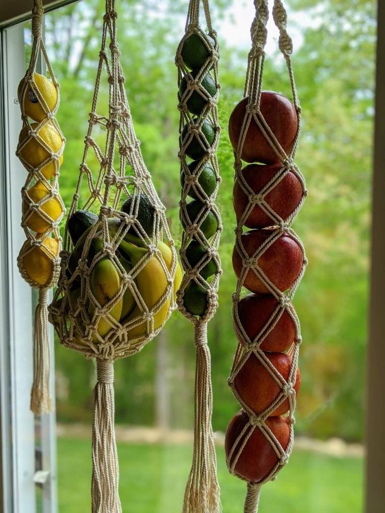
The yellow lemon @ <39, 150> is how far from the red apple @ <256, 447> in millimetres? Reply in plain English.
Answer:
My estimate is 502 millimeters.
Estimate the real-world distance between the fringe tassel @ <203, 437> and the yellow banana @ <147, 287>. [millimetres] Reply in plain English.
Answer:
Somewhere around 194 millimeters.
Report the depth value at the yellow lemon @ <39, 150>. [millimetres] Reply in plain English.
Answer:
I'd say 1061 millimeters.
camera to the fringe tassel @ <203, 437> distance pls
[millimetres] Reply in plain English.
Answer:
The depth is 933 millimeters.
Depth reading at the spot at <107, 338> in millimetres? Reply in plain English.
Answer:
Maybe 937 millimeters.
how far is the spot at <14, 382> from the spot at <37, 202> in real life
[millimetres] Reply in plain English.
Answer:
I get 405 millimeters.
Find the depth of the red apple @ <256, 447>. [millimetres] Reply in plain English.
Answer:
Looks like 847 millimeters.
i need the depth for the spot at <76, 343>
[millimetres] Reply in plain English.
Answer:
Roughly 961 millimeters from the viewpoint.
